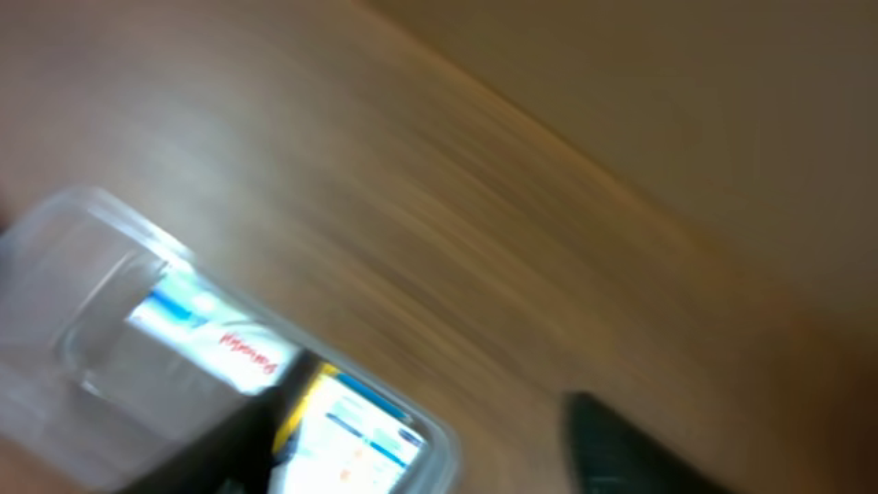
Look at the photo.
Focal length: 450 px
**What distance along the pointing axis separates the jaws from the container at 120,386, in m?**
0.195 meters

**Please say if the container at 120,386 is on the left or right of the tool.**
Left

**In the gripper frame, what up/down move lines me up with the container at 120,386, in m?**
Down 0.173 meters

